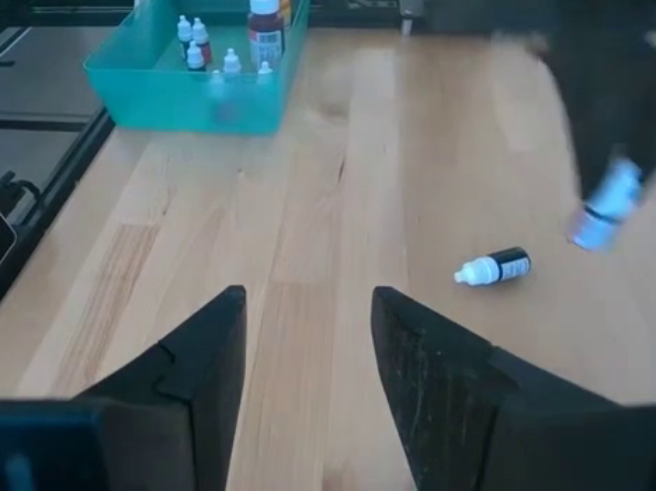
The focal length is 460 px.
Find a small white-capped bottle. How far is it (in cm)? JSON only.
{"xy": [503, 265], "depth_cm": 29.5}
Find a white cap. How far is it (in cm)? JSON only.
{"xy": [232, 62], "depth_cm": 45.6}
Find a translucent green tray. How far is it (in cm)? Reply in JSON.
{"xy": [160, 97], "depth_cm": 42.0}
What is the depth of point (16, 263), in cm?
34.0
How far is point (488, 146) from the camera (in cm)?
40.5
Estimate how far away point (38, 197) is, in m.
0.39
